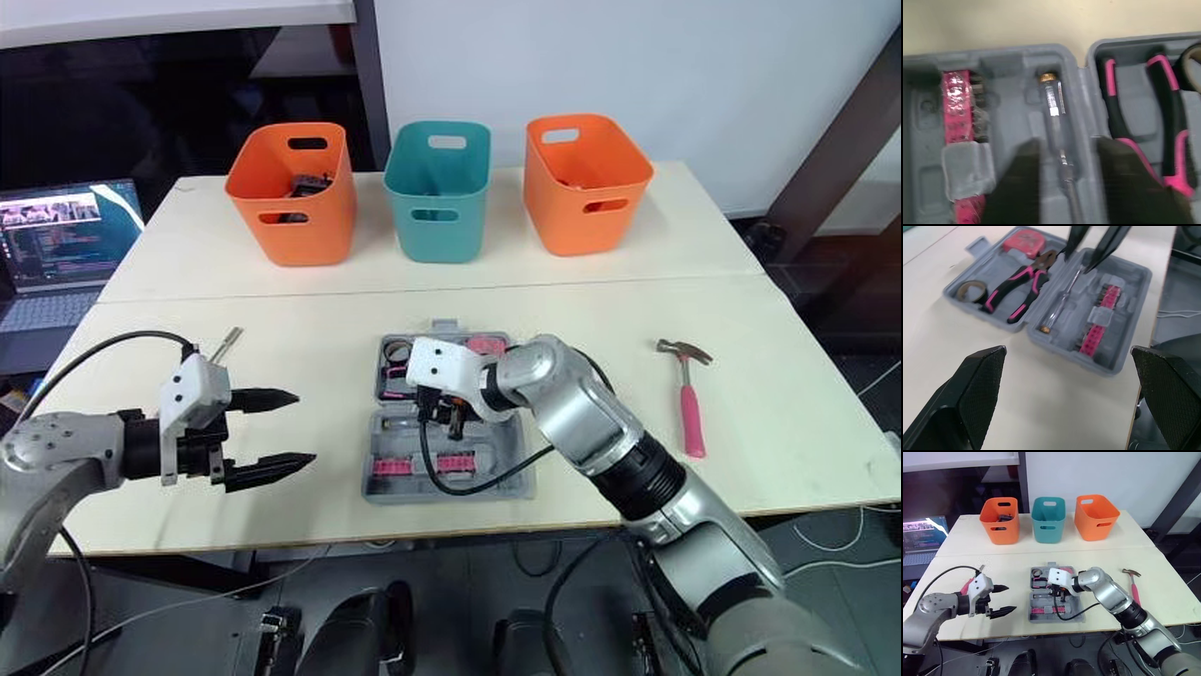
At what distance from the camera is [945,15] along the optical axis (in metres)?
0.194

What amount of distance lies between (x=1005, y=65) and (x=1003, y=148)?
0.178ft

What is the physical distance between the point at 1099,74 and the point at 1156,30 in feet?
0.226

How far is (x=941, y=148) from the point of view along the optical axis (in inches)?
6.24

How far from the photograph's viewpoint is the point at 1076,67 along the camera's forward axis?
17.7cm

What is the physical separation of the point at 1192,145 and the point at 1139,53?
2.88 inches

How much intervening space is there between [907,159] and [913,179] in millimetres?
13

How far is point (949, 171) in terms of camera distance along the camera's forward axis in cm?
14.9

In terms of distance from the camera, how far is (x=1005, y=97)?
17.6 centimetres

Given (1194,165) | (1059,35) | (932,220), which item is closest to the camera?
(932,220)

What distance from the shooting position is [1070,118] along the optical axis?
0.169 metres

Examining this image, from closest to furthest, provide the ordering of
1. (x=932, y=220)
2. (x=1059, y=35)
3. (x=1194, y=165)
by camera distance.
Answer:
1. (x=932, y=220)
2. (x=1194, y=165)
3. (x=1059, y=35)

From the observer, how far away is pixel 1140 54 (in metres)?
0.190

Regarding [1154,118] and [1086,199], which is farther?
[1154,118]

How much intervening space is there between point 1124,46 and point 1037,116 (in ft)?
0.255

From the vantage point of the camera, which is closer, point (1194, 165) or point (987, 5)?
point (1194, 165)

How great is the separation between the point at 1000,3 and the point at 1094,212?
0.163 m

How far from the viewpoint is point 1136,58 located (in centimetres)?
19.2

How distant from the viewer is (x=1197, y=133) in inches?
7.13

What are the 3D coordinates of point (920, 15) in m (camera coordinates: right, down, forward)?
(-0.096, -0.071, 0.192)

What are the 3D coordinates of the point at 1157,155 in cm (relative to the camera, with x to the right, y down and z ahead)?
(6.9, 2.8, 17.1)

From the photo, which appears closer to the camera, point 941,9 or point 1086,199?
point 1086,199

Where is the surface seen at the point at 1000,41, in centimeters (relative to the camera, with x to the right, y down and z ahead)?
(-3.7, -5.1, 19.2)
